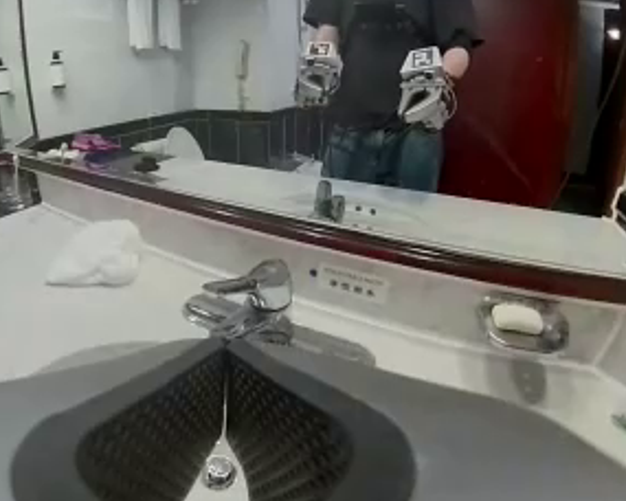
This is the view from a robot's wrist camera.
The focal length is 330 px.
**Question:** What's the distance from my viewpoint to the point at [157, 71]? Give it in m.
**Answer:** I'd estimate 1.490 meters.

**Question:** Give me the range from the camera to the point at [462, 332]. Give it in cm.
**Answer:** 44.9 centimeters from the camera.

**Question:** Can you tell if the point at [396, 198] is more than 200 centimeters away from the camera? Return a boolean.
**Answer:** false

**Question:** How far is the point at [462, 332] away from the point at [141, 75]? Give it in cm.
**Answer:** It comes to 176.4 centimeters.

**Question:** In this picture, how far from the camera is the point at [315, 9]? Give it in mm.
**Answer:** Approximately 871 millimeters.

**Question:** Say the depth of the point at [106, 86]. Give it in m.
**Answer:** Maybe 1.246 meters.

